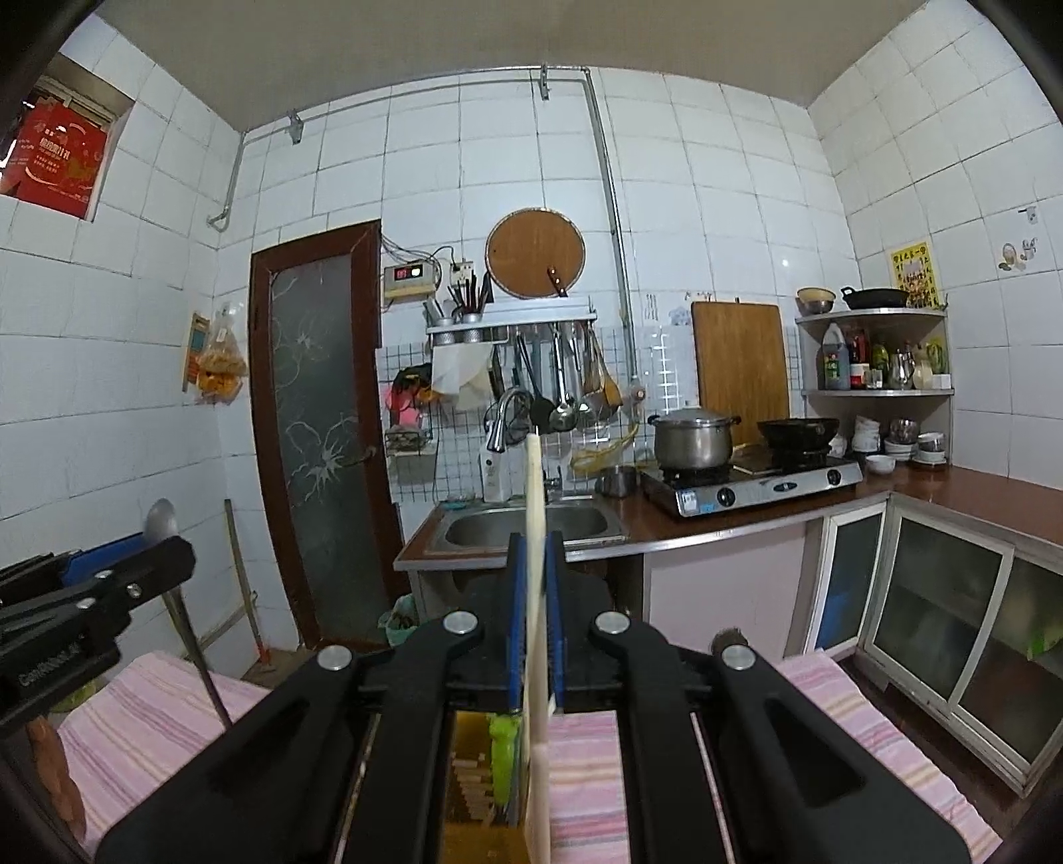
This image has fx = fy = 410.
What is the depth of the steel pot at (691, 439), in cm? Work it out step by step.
True span ≈ 18.1 cm
Edges: (693, 407), (693, 470)
Span in the image = 470 - 407 = 63 px
Depth = focal length × true span / span in the image = 410 × 18.1 / 63 = 117.8 cm
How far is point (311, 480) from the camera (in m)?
1.52
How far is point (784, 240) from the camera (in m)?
1.45
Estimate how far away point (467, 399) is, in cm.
135.3
